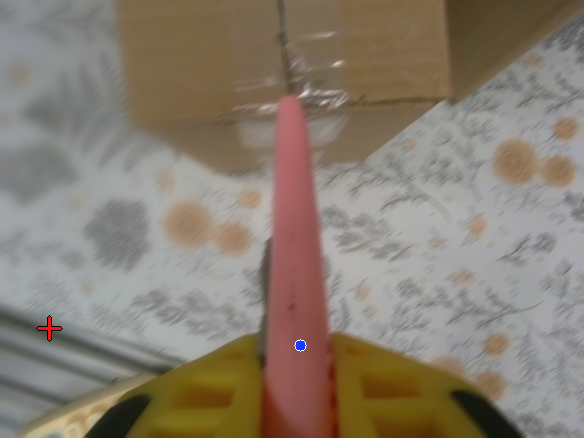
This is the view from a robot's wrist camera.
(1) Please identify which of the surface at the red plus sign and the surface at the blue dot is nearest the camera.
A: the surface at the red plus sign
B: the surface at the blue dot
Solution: B
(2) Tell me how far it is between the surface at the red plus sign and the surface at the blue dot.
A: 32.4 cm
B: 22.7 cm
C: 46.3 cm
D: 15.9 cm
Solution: A
